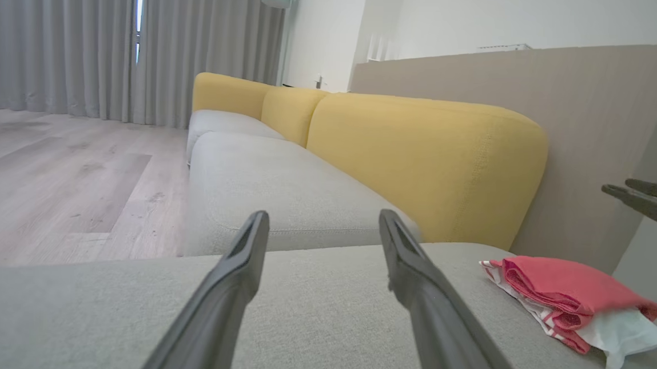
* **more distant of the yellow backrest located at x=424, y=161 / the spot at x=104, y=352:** yellow backrest located at x=424, y=161
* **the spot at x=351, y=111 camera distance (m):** 1.25
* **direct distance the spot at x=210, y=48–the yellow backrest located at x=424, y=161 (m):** 3.16
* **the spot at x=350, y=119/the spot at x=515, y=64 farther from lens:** spot at x=350, y=119
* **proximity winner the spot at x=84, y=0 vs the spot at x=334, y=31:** spot at x=334, y=31
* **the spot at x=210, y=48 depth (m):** 3.12
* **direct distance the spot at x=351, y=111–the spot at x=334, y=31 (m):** 1.22
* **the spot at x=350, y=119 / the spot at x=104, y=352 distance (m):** 1.15
